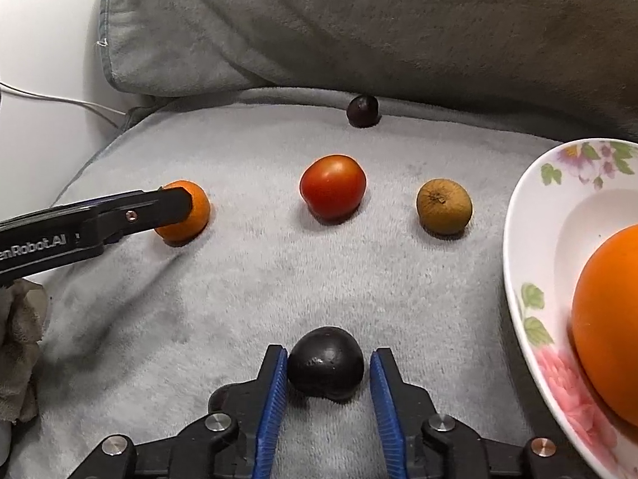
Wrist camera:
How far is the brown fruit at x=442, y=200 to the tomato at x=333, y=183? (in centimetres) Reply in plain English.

The Euclidean distance from the brown fruit at x=442, y=200 to the tomato at x=333, y=183 measures 5.2cm.

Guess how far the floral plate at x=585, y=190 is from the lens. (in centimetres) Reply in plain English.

Seen from the camera, the floral plate at x=585, y=190 lies at a depth of 12.7cm.

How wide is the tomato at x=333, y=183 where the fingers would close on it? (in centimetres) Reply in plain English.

The tomato at x=333, y=183 is roughly 3.2cm across.

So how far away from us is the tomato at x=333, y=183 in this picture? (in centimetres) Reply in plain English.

The tomato at x=333, y=183 sits 16.2cm from the camera.

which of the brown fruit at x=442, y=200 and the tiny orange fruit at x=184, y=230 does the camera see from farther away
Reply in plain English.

Of the brown fruit at x=442, y=200 and the tiny orange fruit at x=184, y=230, the camera is farther from the tiny orange fruit.

